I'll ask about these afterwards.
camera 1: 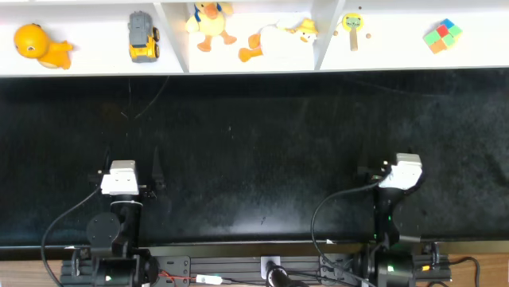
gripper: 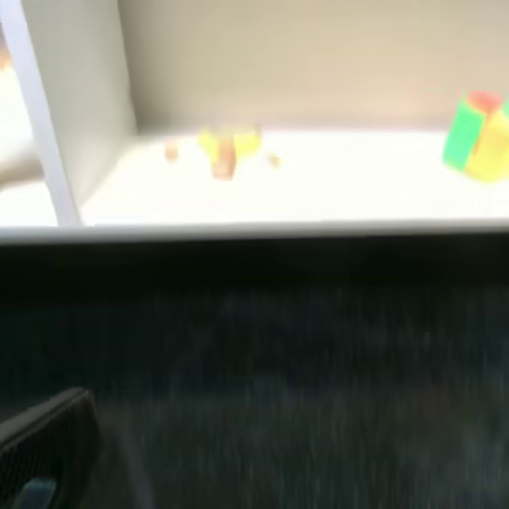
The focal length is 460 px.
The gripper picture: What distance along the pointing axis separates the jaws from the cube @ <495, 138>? 27.2 cm more.
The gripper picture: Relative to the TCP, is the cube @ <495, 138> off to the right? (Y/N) Y
